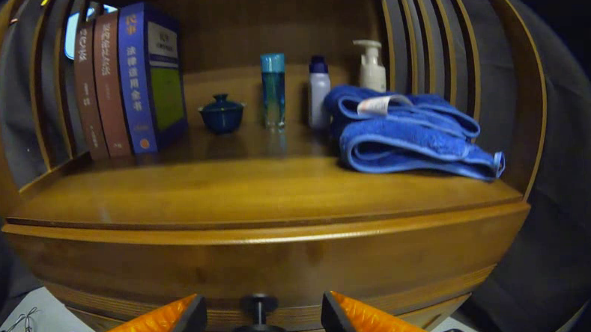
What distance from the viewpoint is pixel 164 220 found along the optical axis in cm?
13.3

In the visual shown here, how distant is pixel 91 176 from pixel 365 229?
0.284m

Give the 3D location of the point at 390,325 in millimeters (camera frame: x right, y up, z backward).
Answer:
(48, -82, -84)

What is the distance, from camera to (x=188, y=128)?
16.93 inches

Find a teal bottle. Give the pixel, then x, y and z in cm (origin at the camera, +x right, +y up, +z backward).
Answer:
[273,90], at (-3.1, 13.3, -36.0)

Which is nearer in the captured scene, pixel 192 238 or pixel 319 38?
pixel 192 238

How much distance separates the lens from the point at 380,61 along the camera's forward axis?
1.398 feet

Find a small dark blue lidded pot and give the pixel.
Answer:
(222, 113)

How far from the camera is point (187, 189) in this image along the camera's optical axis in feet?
0.580

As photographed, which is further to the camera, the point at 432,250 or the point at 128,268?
the point at 432,250

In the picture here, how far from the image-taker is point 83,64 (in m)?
0.221

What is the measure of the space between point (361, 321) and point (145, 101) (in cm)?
35.3

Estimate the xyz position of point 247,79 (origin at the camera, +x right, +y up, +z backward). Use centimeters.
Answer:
(-8.5, 19.1, -43.3)

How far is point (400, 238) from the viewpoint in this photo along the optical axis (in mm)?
133

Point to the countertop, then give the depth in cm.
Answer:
(245, 193), 17.1 cm

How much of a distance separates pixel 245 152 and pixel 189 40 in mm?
331

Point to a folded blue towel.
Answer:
[410, 133]

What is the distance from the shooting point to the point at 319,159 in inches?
9.53

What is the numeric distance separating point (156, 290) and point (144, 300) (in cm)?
2.3

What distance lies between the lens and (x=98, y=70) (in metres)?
0.234

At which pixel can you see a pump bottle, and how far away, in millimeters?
[372, 66], 359 millimeters

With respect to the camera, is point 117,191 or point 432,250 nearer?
point 432,250

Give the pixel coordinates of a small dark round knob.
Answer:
(260, 324)
